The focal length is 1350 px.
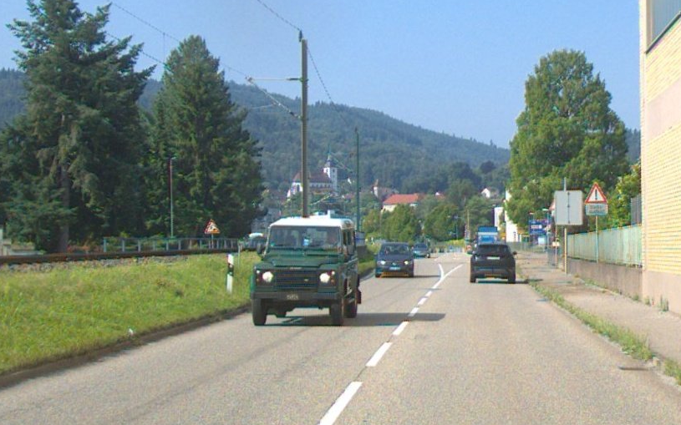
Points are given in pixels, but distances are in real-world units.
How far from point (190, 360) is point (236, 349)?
1748 millimetres

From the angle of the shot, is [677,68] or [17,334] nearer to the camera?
[17,334]

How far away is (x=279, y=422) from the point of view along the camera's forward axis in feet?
38.5

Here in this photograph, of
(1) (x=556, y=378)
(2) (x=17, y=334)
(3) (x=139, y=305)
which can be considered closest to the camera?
(1) (x=556, y=378)

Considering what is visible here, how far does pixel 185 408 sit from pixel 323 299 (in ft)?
45.4

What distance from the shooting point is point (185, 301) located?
27.2 metres

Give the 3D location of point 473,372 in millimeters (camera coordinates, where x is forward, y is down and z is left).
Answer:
(16070, 1837, -1592)

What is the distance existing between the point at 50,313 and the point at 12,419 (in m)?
7.57

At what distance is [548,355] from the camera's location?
1865 centimetres

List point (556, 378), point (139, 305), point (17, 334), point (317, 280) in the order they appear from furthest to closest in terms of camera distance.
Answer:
1. point (317, 280)
2. point (139, 305)
3. point (17, 334)
4. point (556, 378)

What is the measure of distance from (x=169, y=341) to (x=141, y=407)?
8457mm

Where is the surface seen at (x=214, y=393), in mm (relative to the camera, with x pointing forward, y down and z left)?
(14058, 1777, 1282)

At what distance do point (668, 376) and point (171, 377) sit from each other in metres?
5.83

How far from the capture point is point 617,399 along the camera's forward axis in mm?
13350

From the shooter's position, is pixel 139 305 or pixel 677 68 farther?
pixel 677 68

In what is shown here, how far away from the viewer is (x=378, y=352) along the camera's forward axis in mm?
18799

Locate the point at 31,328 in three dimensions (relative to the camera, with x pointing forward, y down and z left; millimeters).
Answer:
(18308, 1462, 4045)

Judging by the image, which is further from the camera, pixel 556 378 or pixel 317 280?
pixel 317 280

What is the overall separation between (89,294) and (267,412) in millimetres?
11475

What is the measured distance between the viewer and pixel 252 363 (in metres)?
17.6

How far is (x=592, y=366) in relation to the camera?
1694 centimetres

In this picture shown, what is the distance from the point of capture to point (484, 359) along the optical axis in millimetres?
17894

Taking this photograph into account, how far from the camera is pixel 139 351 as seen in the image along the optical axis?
1960 centimetres
